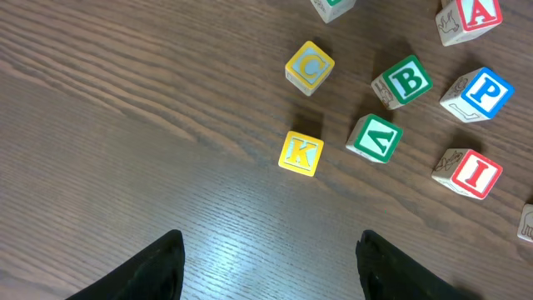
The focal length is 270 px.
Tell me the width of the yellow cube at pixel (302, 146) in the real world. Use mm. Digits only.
29

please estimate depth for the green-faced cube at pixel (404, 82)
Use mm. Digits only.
211

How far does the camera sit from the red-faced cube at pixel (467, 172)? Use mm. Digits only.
207

